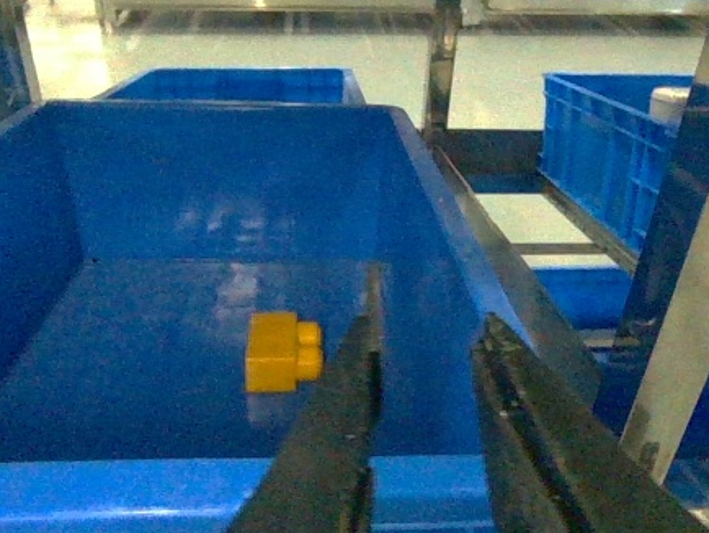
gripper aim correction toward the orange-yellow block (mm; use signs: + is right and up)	[-68, -282]
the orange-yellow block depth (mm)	497
